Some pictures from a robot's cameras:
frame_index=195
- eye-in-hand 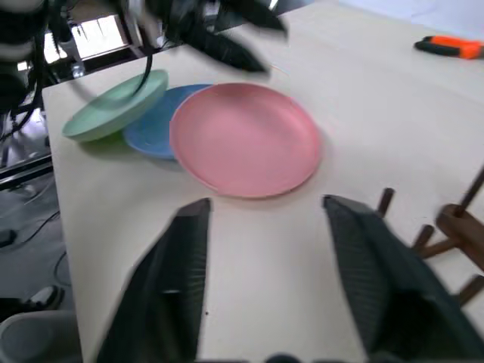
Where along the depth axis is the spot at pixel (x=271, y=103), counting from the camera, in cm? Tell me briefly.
That's 41.6 centimetres.
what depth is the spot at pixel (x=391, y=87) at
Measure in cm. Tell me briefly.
It's roughly 45.4 centimetres from the lens.
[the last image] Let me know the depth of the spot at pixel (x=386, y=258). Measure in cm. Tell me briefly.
Somewhere near 6.8 centimetres.
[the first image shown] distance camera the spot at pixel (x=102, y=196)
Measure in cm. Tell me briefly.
Approximately 36.0 centimetres.
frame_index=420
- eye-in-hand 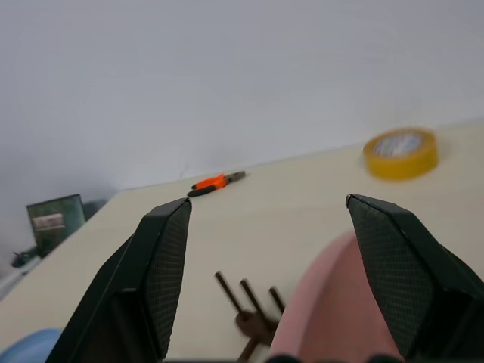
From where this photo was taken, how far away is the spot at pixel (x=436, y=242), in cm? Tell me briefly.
I'd say 6.8 centimetres.
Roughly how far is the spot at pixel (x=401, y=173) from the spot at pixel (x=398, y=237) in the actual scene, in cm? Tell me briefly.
Somewhere around 43.8 centimetres.
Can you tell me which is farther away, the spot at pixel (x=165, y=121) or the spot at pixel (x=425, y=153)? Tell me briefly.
The spot at pixel (x=165, y=121) is deeper.
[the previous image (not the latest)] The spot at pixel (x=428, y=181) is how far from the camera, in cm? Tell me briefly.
Close to 32.1 centimetres.
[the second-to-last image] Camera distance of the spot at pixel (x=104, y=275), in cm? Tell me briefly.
Looks like 29.2 centimetres.
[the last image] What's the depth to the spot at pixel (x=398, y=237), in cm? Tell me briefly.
Looks like 7.3 centimetres.
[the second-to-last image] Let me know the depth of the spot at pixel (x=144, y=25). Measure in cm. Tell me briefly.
It's about 26.1 centimetres away.
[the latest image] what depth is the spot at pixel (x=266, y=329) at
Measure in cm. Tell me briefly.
It's 32.0 centimetres away.
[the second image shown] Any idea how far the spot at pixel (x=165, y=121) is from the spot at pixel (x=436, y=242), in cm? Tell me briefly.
Around 73.2 centimetres.
